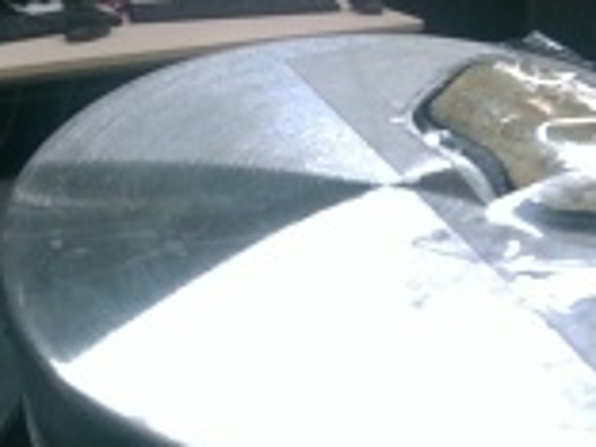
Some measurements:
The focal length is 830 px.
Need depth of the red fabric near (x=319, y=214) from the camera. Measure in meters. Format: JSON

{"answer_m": null}

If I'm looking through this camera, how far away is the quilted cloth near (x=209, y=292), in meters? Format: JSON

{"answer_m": null}

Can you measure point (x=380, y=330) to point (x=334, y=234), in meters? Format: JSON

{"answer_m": 0.011}

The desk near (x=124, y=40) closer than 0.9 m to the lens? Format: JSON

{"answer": false}

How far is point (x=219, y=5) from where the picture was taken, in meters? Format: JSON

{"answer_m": 1.903}

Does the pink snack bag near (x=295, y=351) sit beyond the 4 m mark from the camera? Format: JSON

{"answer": null}

